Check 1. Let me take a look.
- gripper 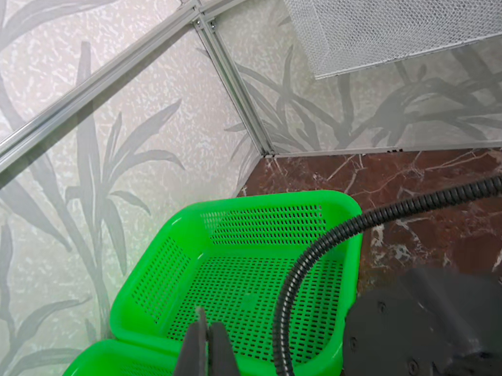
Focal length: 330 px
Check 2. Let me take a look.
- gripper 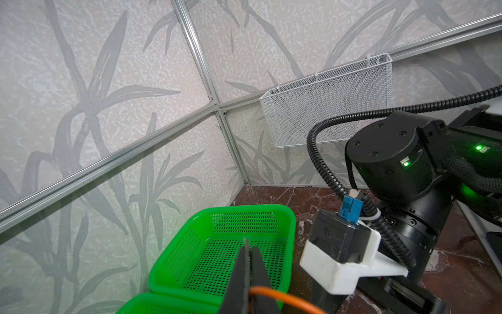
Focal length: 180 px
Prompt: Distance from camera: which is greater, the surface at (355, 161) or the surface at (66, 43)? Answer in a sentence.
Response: Of the surface at (355, 161) and the surface at (66, 43), the one with the larger depth is the surface at (66, 43).

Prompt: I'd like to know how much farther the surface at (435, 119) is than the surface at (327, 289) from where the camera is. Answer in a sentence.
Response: The difference in camera distance, the surface at (435, 119) minus the surface at (327, 289), is 32 mm.

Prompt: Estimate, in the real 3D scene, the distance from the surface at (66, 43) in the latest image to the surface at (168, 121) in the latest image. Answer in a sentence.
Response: As the crow flies, the surface at (66, 43) in the latest image to the surface at (168, 121) in the latest image is 278 mm.

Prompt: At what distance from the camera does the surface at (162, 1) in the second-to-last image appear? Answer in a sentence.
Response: The camera sees the surface at (162, 1) in the second-to-last image at a depth of 654 mm.

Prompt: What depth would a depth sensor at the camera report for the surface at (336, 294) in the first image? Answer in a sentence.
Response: Looking through the camera, the surface at (336, 294) in the first image is about 502 mm away.

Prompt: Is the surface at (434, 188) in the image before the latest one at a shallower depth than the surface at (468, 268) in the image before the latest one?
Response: no

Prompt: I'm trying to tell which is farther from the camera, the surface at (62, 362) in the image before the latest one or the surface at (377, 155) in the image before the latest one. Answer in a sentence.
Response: Of the surface at (62, 362) in the image before the latest one and the surface at (377, 155) in the image before the latest one, the camera is farther from the surface at (377, 155) in the image before the latest one.

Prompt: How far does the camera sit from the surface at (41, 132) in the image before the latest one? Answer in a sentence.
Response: Relative to the camera, the surface at (41, 132) in the image before the latest one sits at a depth of 444 mm.

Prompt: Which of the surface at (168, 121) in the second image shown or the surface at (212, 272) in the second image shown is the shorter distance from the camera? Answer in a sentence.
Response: Between the surface at (168, 121) in the second image shown and the surface at (212, 272) in the second image shown, the one more in the foreground is the surface at (212, 272) in the second image shown.

